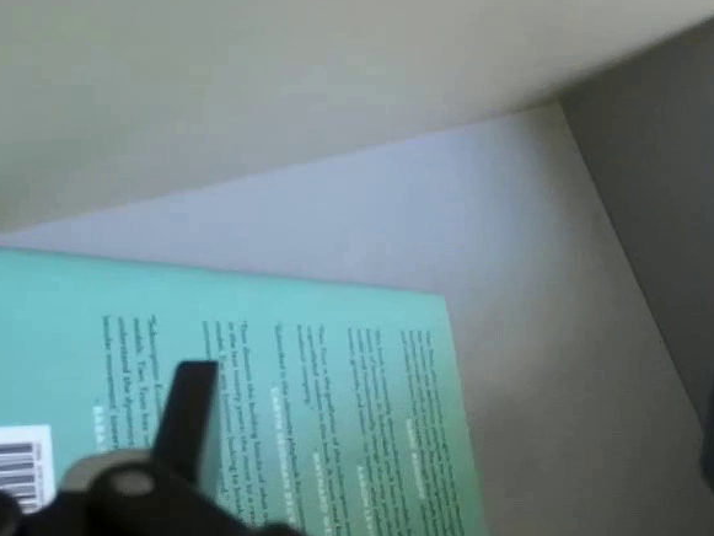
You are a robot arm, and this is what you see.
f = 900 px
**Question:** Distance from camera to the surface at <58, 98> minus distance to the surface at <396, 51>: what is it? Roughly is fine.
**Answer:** -89 millimetres

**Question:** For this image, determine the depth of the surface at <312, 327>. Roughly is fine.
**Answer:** 338 millimetres

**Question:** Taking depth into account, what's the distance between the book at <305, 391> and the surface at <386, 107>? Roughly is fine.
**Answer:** 116 millimetres

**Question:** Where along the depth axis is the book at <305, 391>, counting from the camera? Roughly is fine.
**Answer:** 326 millimetres

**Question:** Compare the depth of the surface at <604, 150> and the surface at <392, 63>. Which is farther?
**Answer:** The surface at <604, 150>

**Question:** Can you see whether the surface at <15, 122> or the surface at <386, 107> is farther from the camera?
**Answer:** The surface at <386, 107>

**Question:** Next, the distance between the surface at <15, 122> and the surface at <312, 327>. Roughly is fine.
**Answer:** 169 millimetres

